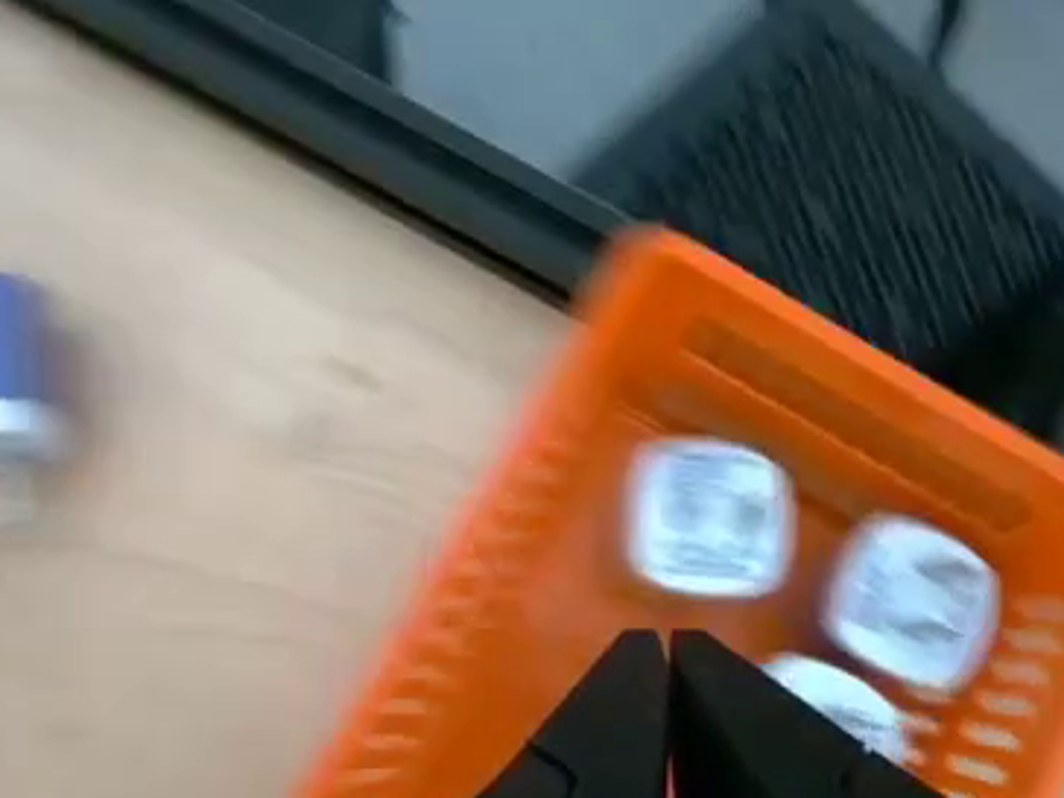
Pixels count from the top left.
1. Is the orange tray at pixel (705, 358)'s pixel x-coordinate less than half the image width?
No.
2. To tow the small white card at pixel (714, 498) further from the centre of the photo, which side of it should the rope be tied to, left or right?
Right.
